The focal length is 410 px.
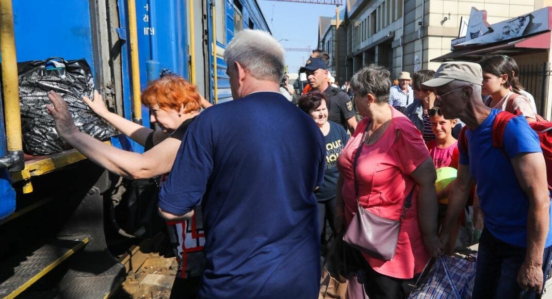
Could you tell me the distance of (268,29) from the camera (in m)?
11.7

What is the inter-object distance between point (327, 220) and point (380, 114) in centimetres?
202

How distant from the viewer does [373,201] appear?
2.21 metres

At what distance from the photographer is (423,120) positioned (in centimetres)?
378

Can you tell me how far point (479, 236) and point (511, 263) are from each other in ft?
2.23

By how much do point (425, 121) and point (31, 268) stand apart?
3.22 meters

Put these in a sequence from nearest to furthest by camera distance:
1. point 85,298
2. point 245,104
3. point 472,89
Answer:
point 245,104
point 472,89
point 85,298

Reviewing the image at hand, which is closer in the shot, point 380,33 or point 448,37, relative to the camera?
point 448,37

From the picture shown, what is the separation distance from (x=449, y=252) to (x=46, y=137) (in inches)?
92.3

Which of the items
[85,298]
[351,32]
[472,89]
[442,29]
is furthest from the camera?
[351,32]

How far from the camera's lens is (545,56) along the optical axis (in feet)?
33.1

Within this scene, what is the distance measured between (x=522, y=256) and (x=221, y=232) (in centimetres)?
144

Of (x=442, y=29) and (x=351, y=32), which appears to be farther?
(x=351, y=32)

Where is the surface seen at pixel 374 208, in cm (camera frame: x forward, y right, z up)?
(222, 54, -32)

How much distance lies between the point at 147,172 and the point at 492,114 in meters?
1.64

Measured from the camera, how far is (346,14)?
33531 mm

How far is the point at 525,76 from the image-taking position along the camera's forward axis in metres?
10.7

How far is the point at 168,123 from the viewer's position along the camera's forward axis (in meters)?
2.08

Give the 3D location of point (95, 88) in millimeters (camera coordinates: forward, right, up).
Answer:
(2762, -1224, 414)

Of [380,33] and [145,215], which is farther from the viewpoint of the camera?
[380,33]

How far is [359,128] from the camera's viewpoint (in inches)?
101

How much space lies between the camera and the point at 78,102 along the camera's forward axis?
249 cm

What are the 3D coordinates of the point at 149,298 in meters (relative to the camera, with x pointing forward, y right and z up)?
(3.09, -0.96, -1.13)
